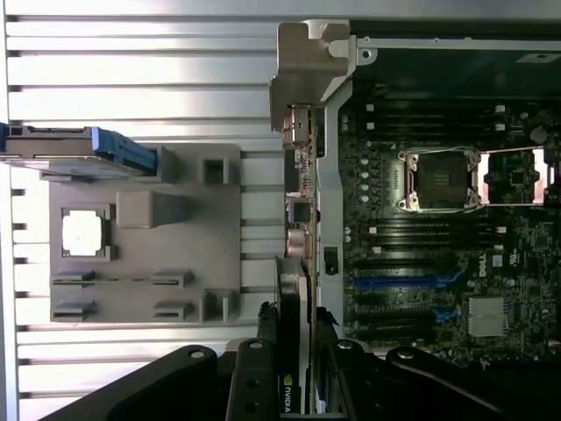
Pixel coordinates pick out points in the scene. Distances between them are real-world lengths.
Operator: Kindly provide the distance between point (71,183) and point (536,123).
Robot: Measured in 3D, the distance from point (71,183) to point (536,123) is 21.3 in.
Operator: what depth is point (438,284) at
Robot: Looking through the camera, point (438,284) is about 15.2 in away.
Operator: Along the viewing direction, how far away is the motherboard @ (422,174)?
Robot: From the lens, the motherboard @ (422,174) is about 15.5 in away.
